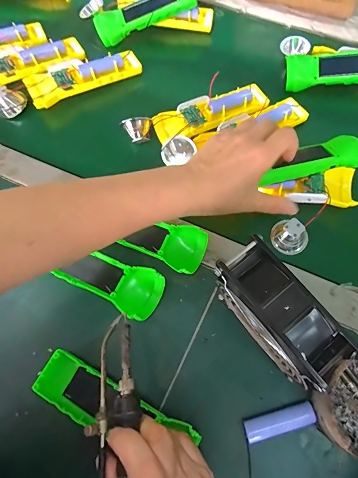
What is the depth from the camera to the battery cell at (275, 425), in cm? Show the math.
Edges: (245, 433), (314, 411)
True size across the line of sight ≈ 6.8 cm
Size in the image = √((314 − 245)² + (433 − 411)²) = 72 px
Focal length ≈ 310 px
Distance from the camera = focal length × true size ÷ size in the image = 310 × 6.8 ÷ 72 = 29.3 cm
